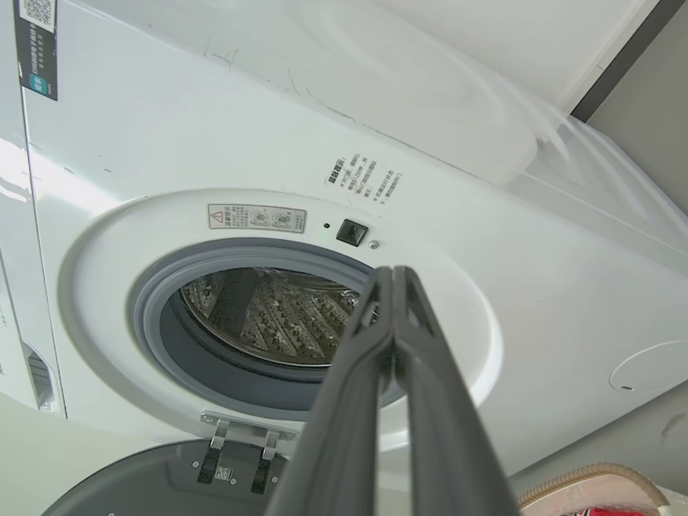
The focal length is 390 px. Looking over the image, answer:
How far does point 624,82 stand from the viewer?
0.727m

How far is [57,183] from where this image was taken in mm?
310

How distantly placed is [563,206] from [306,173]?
0.213 metres

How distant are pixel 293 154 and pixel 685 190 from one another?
618mm

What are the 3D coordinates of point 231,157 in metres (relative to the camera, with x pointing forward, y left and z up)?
(0.277, 0.078, 0.070)

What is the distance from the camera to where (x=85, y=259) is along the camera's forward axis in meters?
0.382

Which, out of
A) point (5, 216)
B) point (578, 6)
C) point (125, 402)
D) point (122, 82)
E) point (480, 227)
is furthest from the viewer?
point (578, 6)

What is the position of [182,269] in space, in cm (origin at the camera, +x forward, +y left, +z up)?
(38.4, 15.2, -1.1)

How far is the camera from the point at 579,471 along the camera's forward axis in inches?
15.31

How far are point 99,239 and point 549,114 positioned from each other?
65.4cm

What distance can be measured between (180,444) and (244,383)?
12.1 cm

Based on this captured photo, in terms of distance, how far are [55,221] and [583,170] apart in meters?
0.535

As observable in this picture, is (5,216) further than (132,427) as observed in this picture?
No

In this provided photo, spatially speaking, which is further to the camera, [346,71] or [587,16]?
[587,16]

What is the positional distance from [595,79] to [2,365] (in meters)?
1.114

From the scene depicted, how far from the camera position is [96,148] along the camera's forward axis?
0.936 feet

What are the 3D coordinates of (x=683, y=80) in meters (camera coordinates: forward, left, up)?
(0.586, -0.584, 0.308)

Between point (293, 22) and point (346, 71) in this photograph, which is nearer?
point (346, 71)

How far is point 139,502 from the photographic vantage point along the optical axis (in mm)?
529

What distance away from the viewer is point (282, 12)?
36.0 cm

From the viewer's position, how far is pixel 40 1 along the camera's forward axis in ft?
0.740

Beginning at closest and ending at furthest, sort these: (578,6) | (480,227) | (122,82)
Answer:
(122,82) < (480,227) < (578,6)

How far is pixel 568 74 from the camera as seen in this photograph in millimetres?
744
